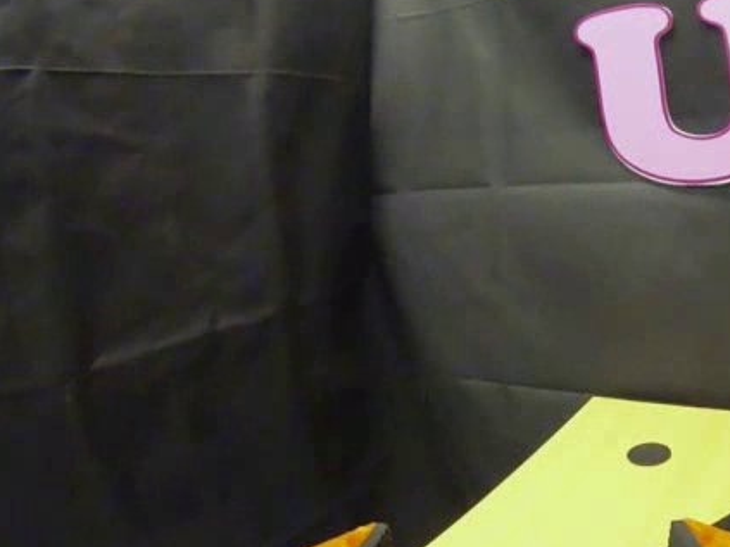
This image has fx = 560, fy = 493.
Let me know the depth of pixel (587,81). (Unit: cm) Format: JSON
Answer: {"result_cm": 69.6}
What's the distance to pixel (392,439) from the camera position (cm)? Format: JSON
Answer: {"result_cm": 99.9}
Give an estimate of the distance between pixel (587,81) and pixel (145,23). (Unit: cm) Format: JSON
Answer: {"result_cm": 66.5}
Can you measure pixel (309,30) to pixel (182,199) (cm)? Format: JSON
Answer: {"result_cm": 41.6}
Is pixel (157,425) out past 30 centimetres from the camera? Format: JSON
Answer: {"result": true}
